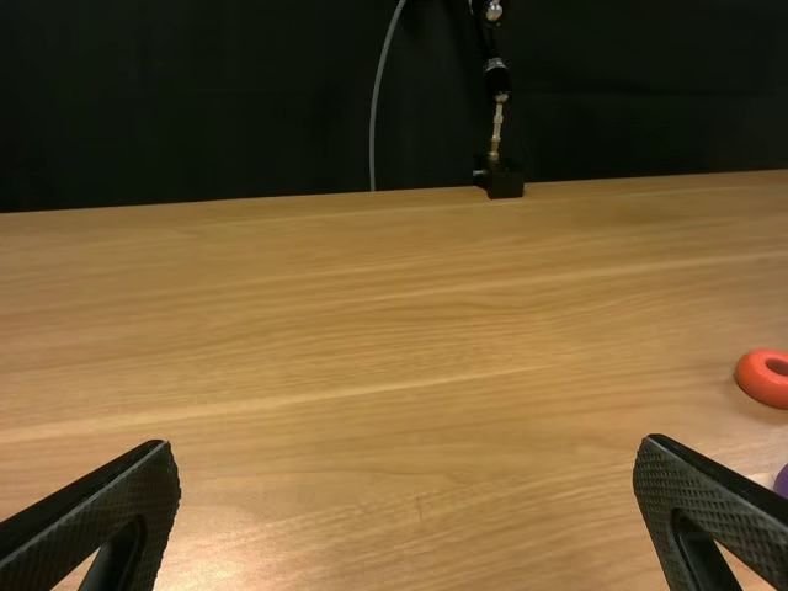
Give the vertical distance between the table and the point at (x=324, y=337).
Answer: 0.0 cm.
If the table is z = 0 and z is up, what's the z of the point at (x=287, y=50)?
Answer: 15.2 cm.
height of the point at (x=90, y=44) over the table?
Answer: 16.0 cm.
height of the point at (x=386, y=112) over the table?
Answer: 7.8 cm.
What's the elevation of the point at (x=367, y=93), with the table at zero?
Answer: 10.1 cm.
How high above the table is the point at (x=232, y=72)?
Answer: 12.9 cm.
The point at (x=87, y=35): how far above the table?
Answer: 16.9 cm.
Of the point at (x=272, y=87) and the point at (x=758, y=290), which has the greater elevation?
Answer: The point at (x=272, y=87).
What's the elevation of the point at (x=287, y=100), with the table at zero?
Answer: 9.6 cm.
